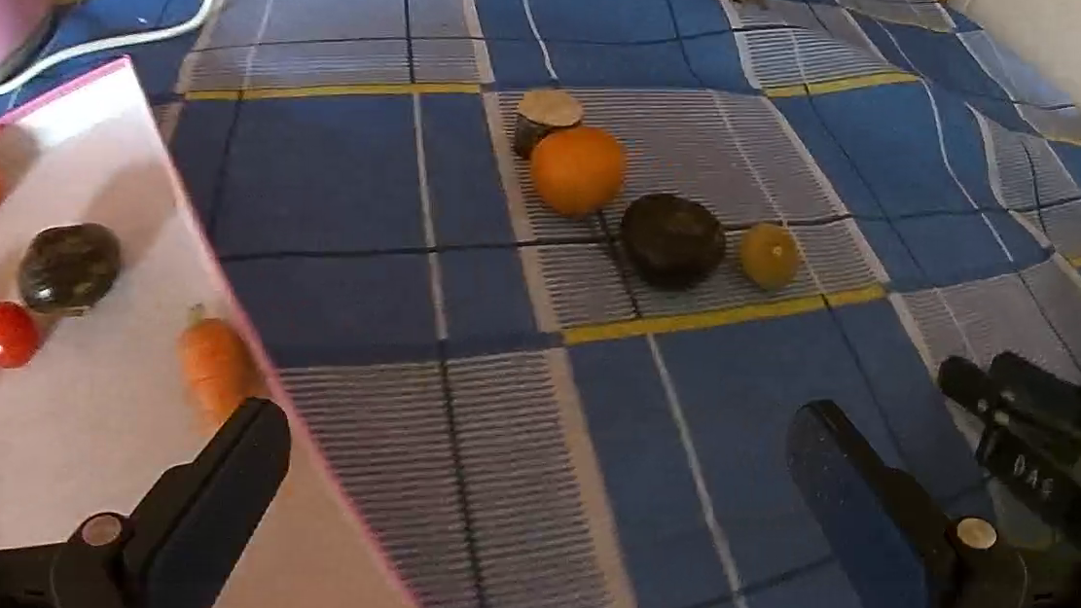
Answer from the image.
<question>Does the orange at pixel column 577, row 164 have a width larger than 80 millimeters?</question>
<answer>No</answer>
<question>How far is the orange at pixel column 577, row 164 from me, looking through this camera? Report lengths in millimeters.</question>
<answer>Around 246 millimeters.</answer>
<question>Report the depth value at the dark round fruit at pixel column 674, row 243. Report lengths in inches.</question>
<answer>9 inches, roughly.</answer>
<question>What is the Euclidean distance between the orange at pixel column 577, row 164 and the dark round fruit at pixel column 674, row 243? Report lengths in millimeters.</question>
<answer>roughly 51 millimeters</answer>
